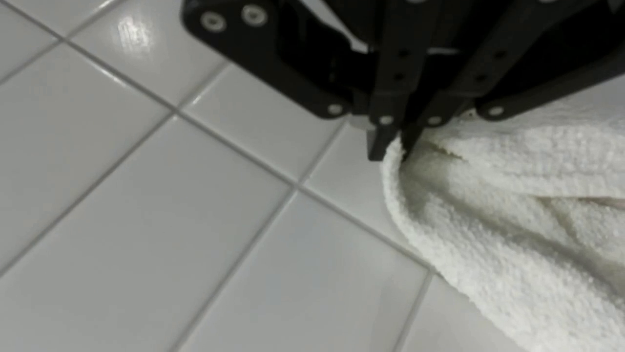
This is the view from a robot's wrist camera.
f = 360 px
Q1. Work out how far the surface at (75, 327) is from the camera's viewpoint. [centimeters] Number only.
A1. 17.5

